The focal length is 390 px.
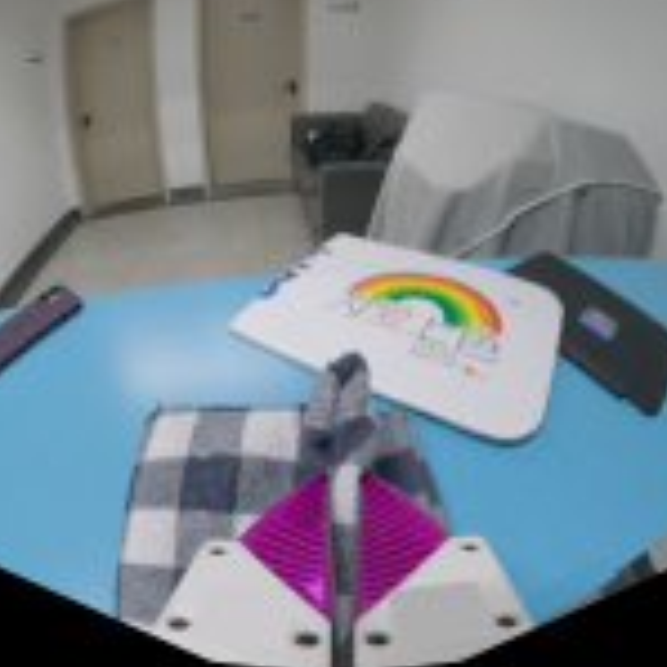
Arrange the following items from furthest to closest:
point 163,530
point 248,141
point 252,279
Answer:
point 248,141, point 252,279, point 163,530

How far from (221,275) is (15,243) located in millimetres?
1757

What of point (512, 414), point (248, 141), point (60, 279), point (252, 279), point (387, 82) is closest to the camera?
point (512, 414)

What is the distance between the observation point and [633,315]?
1.233ft

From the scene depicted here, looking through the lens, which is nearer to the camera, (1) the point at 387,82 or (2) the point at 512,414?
(2) the point at 512,414

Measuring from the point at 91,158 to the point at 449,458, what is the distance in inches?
155.10

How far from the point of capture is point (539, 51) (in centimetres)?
110.0

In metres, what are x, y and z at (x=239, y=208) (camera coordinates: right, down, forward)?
(-0.777, -1.029, 3.056)

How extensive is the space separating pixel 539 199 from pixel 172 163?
3.263 metres

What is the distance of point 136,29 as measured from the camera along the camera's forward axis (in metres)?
2.264

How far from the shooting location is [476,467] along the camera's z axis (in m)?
0.250

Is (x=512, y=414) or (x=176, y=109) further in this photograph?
(x=176, y=109)

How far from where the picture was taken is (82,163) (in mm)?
2853

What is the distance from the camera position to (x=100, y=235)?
9.125 ft

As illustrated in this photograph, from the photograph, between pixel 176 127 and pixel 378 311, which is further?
pixel 176 127

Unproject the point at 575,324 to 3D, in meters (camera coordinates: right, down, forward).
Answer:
(0.258, -0.008, 0.361)

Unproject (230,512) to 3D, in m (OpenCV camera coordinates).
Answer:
(-0.059, 0.103, 0.203)

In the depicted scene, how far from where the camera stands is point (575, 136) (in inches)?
24.17

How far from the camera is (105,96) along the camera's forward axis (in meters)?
2.577

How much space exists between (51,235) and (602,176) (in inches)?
143.55

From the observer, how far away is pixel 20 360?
0.319 meters

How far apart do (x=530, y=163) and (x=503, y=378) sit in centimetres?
54.0

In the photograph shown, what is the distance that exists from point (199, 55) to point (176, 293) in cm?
323.9
